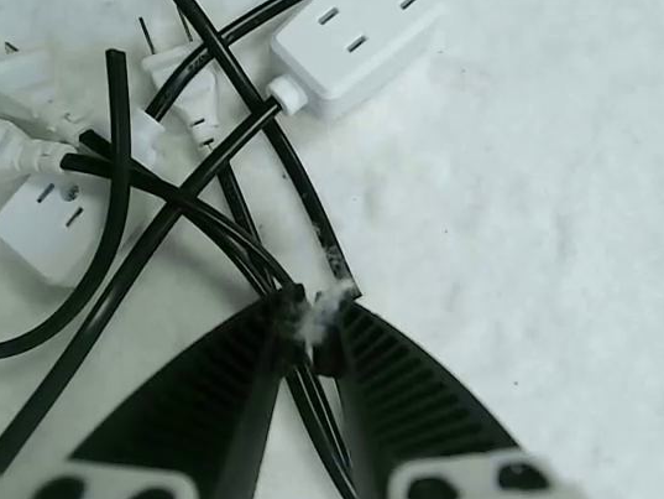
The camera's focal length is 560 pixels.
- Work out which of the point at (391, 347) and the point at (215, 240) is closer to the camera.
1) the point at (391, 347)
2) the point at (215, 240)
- 1) the point at (391, 347)
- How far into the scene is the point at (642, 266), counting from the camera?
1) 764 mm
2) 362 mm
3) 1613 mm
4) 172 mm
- 4) 172 mm
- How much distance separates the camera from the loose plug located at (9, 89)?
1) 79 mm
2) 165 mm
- 2) 165 mm
